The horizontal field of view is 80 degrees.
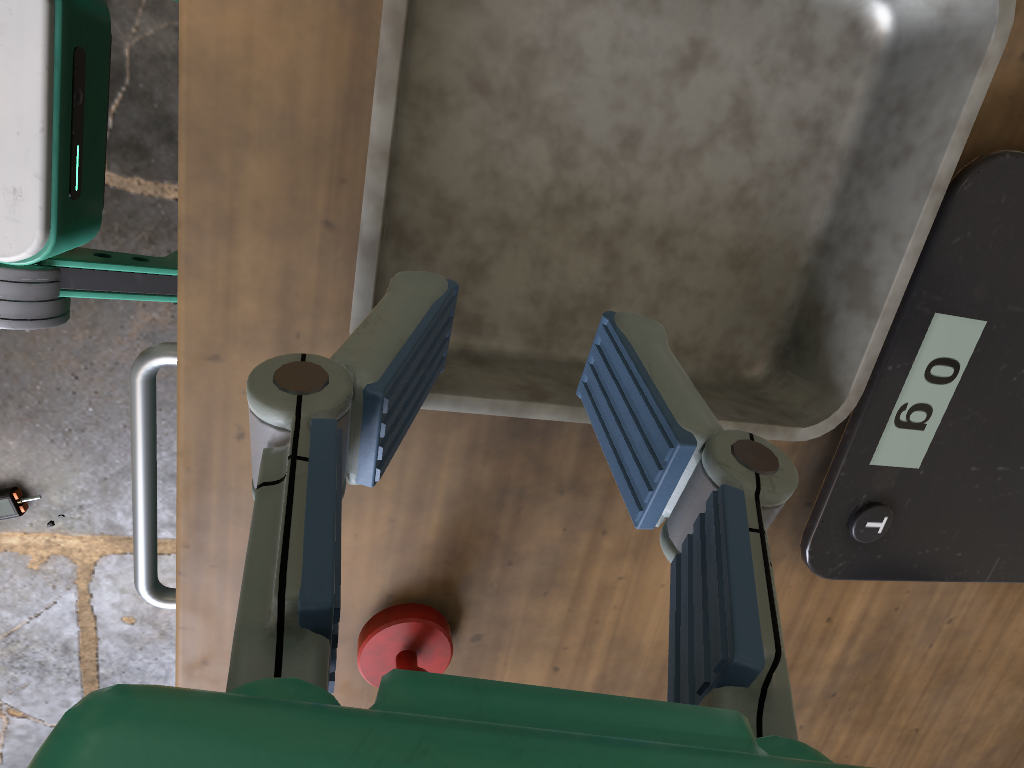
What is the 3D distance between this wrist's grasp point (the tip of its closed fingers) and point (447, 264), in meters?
0.07

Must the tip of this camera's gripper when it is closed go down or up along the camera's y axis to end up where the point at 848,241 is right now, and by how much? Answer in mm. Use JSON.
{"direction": "up", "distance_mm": 42}

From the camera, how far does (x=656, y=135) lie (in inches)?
7.28

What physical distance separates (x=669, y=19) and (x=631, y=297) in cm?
8.1

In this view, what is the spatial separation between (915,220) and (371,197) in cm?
15.0

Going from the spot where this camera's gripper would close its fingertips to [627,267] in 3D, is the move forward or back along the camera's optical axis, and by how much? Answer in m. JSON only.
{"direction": "forward", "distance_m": 0.072}

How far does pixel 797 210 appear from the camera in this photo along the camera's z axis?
0.20 meters

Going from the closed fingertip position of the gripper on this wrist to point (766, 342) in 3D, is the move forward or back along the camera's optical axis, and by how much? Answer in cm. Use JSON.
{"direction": "forward", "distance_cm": 9.4}

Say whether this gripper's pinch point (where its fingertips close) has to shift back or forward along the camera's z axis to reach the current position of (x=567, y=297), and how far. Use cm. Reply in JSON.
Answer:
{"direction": "forward", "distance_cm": 7.1}

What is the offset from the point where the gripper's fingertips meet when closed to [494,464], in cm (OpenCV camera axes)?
(-0.8, 3.3, 9.1)

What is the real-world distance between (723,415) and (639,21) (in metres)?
0.12

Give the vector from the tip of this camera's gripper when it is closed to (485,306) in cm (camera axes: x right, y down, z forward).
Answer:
(-1.0, -2.0, 6.6)

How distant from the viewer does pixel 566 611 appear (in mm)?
251

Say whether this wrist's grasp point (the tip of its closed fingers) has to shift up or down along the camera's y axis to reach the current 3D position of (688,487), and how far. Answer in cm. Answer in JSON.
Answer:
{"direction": "down", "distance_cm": 2.2}

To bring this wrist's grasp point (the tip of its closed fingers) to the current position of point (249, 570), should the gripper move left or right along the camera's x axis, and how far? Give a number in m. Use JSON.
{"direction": "left", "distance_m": 0.032}

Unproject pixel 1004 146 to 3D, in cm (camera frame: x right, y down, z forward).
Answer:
(17.4, -8.4, 21.4)

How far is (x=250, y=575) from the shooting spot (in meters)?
0.07

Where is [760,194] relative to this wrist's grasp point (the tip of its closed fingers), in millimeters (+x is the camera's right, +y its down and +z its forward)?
(80, -58, 72)

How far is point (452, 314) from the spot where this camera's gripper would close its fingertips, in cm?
1.8

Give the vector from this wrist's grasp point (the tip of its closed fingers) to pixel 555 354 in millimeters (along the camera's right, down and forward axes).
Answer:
(13, -6, 76)
